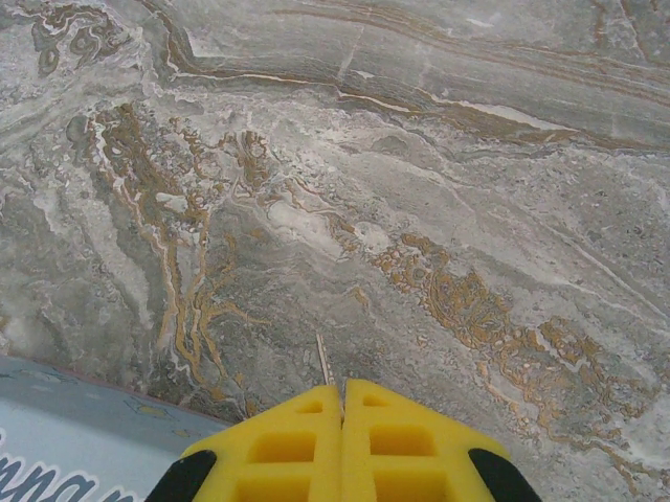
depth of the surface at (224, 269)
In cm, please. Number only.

17.9

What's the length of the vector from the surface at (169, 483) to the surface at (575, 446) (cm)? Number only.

15.9

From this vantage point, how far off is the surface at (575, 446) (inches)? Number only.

6.1

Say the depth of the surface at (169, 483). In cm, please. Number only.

5.6

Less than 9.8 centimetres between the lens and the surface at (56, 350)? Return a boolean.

False

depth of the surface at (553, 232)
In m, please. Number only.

0.182

